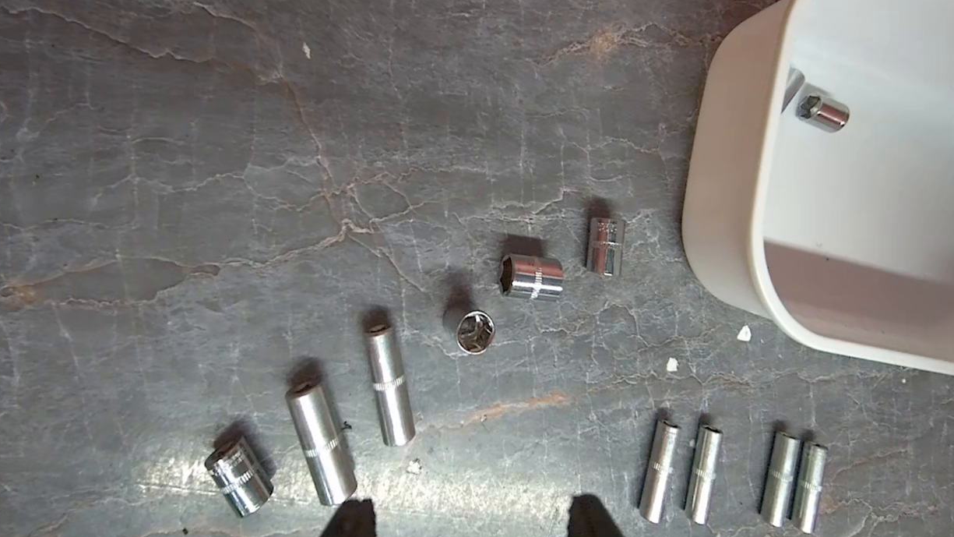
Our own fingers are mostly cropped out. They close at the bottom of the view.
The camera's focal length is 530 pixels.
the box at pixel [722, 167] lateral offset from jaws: 12cm right
